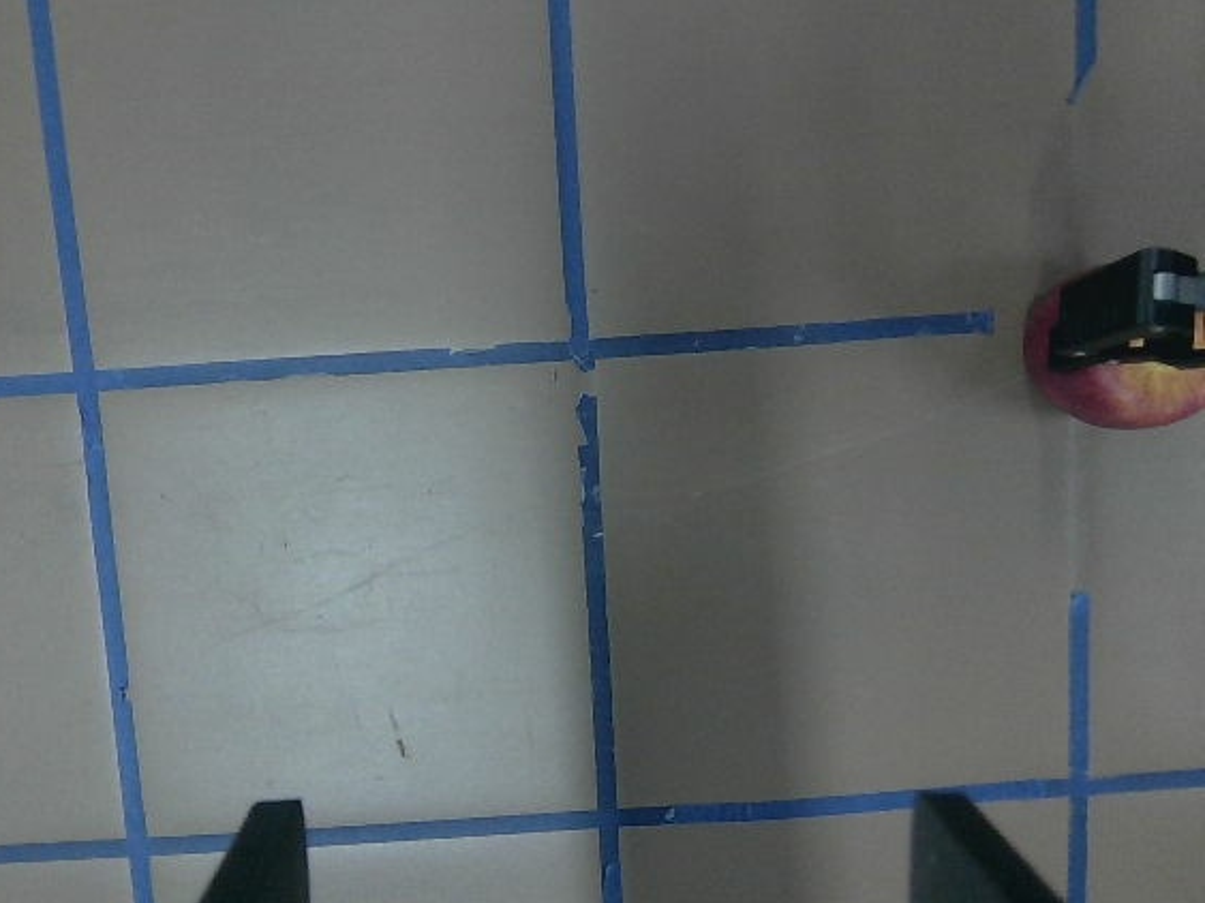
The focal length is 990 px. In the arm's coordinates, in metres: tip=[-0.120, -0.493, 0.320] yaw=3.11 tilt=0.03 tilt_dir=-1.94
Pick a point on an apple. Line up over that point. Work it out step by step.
Apple: at (1116, 394)
Going straight down, the gripper lands at: (549, 524)
Error right in the image ≈ 0.239 m
Error up in the image ≈ 0.059 m
Image right, in the arm's axes = (cos(yaw), sin(yaw)) = (cos(3.11), sin(3.11)) = (-1.000, 0.032)
Image up, in the arm's axes = (-sin(yaw), cos(yaw)) = (-0.032, -1.000)
Move = error right · image right + error up · image up = 0.239 · (-1.000, 0.032) + 0.059 · (-0.032, -1.000) = (-0.241, -0.051) m
Target = tip + move = (-0.120, -0.493) + (-0.241, -0.051) = (-0.361, -0.544) m
Length of the move = √((-0.241)² + (-0.051)²) = 0.246 m
Lined up before the move (within 0.02 m)? 0.246 ≥ 0.02, so no
